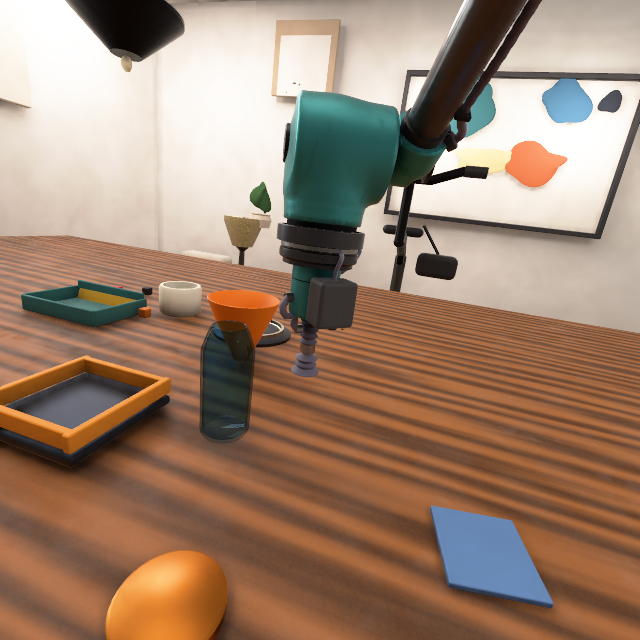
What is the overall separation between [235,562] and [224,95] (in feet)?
12.58

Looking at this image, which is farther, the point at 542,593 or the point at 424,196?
the point at 424,196

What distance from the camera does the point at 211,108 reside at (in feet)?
10.83

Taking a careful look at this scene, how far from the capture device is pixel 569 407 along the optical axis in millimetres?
541

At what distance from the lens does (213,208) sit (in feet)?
11.61

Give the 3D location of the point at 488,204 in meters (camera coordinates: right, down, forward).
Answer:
(1.336, -0.916, 2.772)

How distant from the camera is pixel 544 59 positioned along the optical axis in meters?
2.52

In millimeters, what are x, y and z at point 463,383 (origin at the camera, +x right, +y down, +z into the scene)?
(238, 105, 579)

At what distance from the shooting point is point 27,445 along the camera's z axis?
0.30 metres

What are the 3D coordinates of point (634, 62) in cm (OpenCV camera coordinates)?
(214.6, -175.7, 238.5)

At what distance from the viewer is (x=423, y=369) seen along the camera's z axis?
616mm

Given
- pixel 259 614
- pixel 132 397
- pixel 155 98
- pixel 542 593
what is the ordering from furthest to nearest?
pixel 155 98 → pixel 132 397 → pixel 542 593 → pixel 259 614

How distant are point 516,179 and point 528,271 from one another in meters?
0.73

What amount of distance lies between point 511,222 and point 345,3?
2.19 metres

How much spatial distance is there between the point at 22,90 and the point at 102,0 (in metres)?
1.10

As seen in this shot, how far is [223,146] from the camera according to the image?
3356 mm

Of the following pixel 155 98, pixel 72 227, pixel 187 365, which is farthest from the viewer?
pixel 155 98

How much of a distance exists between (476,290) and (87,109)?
3.52 m

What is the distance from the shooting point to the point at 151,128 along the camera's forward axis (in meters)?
3.44

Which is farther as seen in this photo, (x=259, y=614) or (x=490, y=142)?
(x=490, y=142)

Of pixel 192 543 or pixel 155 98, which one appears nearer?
pixel 192 543

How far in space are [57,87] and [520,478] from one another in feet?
11.76

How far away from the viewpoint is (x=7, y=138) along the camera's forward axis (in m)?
2.33
